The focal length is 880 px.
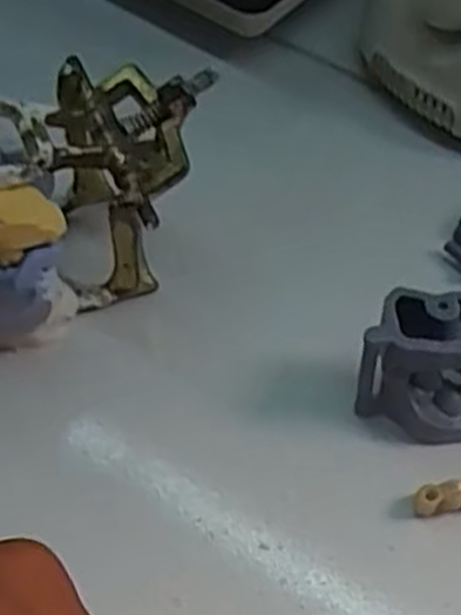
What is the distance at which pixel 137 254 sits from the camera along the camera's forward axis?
300 mm

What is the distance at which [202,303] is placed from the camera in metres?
0.319

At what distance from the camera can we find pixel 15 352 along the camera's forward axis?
1.005 feet

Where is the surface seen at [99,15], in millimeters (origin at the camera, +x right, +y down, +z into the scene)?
(-58, -131, 425)

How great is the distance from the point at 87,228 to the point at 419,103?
0.460ft

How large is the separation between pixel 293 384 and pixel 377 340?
4.5 centimetres

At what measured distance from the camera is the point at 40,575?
0.618ft

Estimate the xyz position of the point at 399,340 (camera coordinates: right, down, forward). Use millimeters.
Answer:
(50, 10, 258)

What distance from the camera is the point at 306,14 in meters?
0.402

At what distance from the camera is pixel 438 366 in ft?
0.875

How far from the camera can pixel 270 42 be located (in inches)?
15.43

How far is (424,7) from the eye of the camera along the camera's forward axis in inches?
13.10

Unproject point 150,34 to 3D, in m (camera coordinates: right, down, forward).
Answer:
(-0.034, -0.120, 0.413)

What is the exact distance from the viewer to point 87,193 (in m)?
0.338
